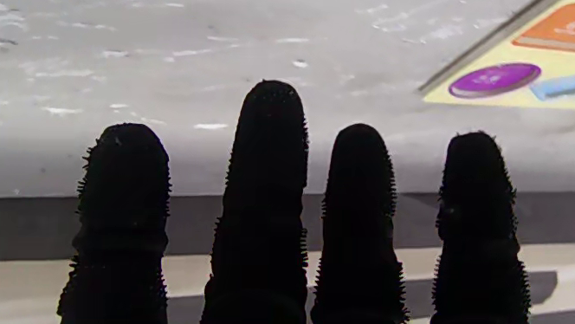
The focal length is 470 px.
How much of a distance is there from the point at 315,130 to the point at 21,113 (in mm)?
174

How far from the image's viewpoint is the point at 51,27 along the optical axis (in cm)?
18.1

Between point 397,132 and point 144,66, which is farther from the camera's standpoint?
point 397,132

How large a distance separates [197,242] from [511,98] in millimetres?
343

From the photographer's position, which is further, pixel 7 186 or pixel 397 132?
pixel 7 186

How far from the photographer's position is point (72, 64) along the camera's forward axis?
212mm

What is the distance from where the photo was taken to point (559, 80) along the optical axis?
251 millimetres

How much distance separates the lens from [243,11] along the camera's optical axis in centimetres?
17.5

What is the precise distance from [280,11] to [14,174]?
296 mm

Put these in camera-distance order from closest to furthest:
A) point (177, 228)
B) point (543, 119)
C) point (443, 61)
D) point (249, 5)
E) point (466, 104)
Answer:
1. point (249, 5)
2. point (443, 61)
3. point (466, 104)
4. point (543, 119)
5. point (177, 228)

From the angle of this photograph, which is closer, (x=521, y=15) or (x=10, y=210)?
(x=521, y=15)

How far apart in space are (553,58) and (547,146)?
9.96 inches

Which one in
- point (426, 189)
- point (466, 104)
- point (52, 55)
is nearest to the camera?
point (52, 55)

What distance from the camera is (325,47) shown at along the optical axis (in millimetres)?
208

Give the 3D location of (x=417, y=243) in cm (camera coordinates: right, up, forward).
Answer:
(17.7, -10.9, 63.5)

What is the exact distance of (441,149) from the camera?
1.357ft

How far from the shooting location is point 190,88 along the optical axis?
0.805ft

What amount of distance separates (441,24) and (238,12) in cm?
8.5

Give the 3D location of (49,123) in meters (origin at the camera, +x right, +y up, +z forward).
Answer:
(-0.133, 0.023, 0.284)

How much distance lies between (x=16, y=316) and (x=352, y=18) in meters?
0.402

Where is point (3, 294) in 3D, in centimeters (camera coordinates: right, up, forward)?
(-23.5, -10.8, 43.9)

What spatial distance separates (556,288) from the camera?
710 mm

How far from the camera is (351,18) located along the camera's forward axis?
0.603ft
